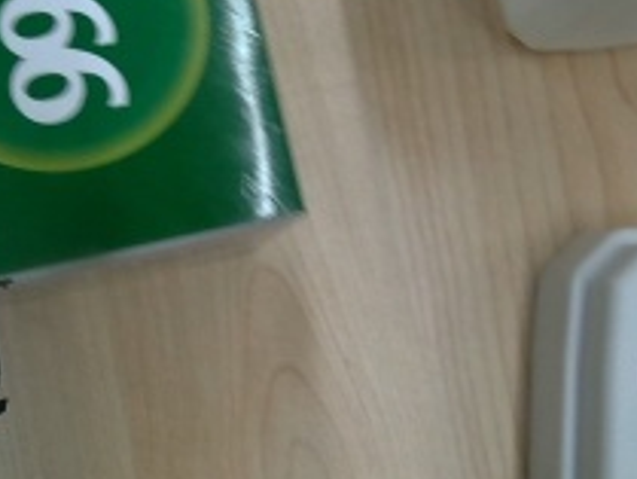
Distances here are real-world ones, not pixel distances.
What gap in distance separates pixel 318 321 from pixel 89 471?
0.249ft

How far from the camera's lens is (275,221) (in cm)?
12.3

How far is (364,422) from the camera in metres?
0.196

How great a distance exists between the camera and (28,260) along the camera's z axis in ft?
0.363

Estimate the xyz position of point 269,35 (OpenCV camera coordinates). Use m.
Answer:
(-0.015, -0.062, 0.200)

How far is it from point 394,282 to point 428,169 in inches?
1.43

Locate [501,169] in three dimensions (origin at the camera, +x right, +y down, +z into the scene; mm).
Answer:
(56, -22, 212)

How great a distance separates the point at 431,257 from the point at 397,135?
39mm

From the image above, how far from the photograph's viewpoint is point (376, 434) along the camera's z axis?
7.71 inches

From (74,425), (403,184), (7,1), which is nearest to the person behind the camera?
(7,1)

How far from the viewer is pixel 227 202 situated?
11.8 cm

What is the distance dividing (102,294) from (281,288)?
0.169ft

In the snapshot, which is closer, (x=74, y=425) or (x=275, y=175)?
(x=275, y=175)

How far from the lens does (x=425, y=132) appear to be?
20.8cm

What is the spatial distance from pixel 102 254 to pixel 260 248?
8.3 cm

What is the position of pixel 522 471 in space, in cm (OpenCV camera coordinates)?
(6.0, 6.9, 20.4)

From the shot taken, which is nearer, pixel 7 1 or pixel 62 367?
pixel 7 1

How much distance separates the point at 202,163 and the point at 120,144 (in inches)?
0.58

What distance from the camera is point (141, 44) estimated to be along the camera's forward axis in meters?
0.117

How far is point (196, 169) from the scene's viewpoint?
11.7cm

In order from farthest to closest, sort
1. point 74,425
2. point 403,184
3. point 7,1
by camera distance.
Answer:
point 403,184 > point 74,425 > point 7,1

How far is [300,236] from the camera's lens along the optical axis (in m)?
0.197
